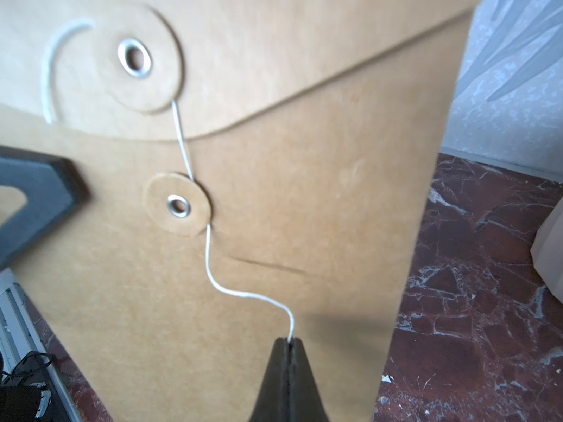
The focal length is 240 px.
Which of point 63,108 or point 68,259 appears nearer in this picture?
point 63,108

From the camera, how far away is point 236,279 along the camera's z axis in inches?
3.99

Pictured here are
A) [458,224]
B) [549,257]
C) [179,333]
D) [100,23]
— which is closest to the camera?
[100,23]

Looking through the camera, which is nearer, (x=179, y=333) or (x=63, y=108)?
(x=63, y=108)

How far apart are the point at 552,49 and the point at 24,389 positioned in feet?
3.084

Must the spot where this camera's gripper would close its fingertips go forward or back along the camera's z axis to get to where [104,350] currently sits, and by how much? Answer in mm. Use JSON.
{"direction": "forward", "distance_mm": 36}

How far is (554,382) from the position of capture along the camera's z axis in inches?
10.77

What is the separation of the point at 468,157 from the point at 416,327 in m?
0.329

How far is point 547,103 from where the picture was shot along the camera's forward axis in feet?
1.174

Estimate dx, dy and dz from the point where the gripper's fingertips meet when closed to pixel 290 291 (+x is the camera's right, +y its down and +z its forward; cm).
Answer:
(0.1, -1.9, 0.6)

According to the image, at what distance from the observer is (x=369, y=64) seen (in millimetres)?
63

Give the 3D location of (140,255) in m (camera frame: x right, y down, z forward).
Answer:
(-0.059, 0.017, 0.100)

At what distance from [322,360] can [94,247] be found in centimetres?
11.5

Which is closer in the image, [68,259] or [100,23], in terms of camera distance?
[100,23]

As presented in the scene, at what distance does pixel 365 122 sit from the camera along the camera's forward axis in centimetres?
6.9

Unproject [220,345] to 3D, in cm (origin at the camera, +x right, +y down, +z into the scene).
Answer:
(-3.1, 6.4, 12.2)

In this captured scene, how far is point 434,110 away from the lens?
0.217 feet

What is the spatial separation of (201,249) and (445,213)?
1.459 ft

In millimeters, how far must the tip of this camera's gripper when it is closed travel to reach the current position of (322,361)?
37

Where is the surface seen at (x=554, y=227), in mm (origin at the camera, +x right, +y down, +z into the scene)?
(337, 19, 286)

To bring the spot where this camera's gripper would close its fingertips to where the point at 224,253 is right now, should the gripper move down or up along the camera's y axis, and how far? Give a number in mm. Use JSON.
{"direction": "up", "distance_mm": 35}

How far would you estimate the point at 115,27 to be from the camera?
0.207 ft

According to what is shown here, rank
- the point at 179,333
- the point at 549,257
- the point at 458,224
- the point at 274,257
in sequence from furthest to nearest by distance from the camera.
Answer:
the point at 458,224 > the point at 549,257 > the point at 179,333 > the point at 274,257

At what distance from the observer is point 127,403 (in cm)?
15.3

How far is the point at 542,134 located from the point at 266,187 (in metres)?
0.546

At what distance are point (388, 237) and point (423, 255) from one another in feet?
1.173

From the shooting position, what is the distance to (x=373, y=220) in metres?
0.083
